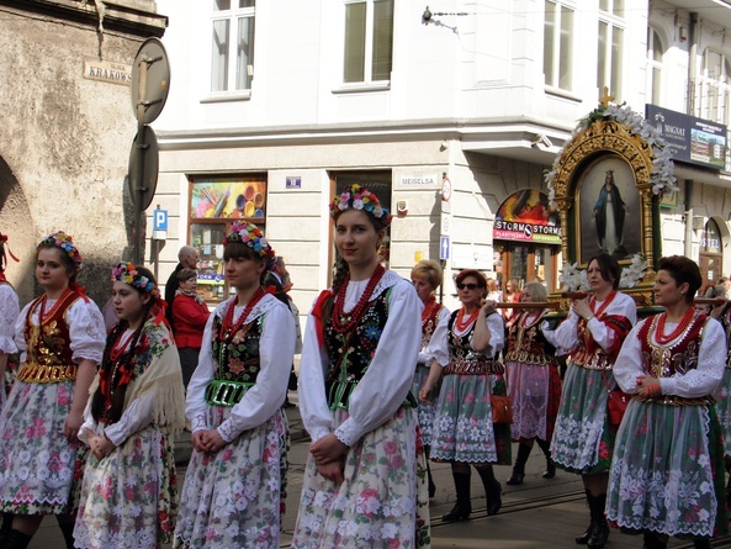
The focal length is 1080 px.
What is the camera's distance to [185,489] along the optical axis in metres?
5.30

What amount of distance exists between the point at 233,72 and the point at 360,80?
3.28 metres

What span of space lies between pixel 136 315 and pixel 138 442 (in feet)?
2.26

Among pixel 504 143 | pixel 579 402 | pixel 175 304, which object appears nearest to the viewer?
pixel 579 402

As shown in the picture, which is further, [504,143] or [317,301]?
[504,143]

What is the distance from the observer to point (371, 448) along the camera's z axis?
15.1ft

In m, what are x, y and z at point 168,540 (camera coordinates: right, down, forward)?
(-1.04, 1.40, 5.68)

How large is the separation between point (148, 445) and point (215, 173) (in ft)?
61.5

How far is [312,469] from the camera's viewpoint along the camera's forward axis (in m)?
4.71

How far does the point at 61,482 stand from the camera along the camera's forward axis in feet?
20.3

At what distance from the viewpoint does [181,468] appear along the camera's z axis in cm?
1049

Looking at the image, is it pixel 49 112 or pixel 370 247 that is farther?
pixel 49 112

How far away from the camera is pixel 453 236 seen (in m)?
21.1

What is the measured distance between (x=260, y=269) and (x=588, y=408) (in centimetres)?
360

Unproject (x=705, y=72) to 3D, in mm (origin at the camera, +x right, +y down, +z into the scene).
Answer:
(9160, -5443, 29200)

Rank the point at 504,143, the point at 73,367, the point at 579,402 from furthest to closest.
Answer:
the point at 504,143
the point at 579,402
the point at 73,367

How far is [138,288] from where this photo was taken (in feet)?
19.1

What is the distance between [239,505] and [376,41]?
18143mm

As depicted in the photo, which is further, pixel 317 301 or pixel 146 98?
pixel 146 98

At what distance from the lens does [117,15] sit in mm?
10991

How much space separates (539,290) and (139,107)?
4218mm

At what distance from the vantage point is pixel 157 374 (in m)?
5.70

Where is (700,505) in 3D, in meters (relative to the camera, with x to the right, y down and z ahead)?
(1.95, 1.34, 6.28)
